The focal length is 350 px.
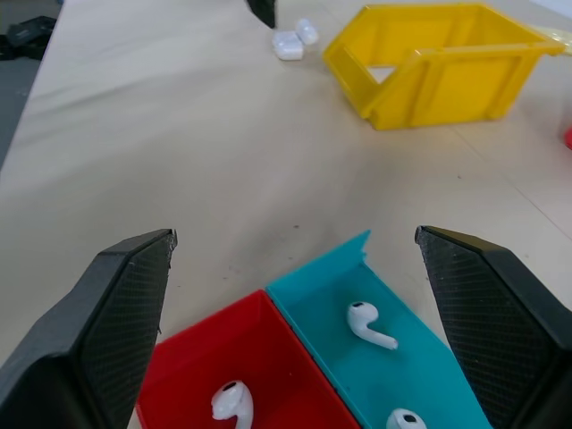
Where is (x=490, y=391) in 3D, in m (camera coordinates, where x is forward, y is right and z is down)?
(0.070, 0.042, 0.035)

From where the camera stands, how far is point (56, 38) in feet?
1.583

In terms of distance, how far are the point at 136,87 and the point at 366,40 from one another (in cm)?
26.2

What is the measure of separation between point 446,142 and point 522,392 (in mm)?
327

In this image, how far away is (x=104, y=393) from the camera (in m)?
0.060

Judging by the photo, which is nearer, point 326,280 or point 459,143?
point 326,280

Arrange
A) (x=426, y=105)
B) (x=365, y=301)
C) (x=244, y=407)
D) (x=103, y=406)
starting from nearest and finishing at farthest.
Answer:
(x=103, y=406) → (x=244, y=407) → (x=365, y=301) → (x=426, y=105)

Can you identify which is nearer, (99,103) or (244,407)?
(244,407)

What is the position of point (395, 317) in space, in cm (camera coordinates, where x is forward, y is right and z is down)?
(21.0, 6.8, 6.1)

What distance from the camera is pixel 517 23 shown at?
0.351 meters

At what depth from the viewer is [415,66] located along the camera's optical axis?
0.962 ft

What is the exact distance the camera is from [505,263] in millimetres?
71

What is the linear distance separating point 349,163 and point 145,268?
261 mm

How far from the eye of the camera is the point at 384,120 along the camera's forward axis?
0.333 metres

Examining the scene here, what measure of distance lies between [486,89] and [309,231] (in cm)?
23.6

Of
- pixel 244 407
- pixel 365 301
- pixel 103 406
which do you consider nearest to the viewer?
pixel 103 406

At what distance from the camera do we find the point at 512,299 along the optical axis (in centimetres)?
6.4

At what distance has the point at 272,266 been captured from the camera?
0.785 feet

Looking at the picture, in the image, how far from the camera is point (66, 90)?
387 millimetres

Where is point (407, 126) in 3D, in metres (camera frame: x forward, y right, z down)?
(0.345, 0.124, -0.086)

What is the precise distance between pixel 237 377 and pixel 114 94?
0.335 metres

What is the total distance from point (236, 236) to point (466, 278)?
19.1cm

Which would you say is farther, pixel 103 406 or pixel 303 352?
pixel 303 352
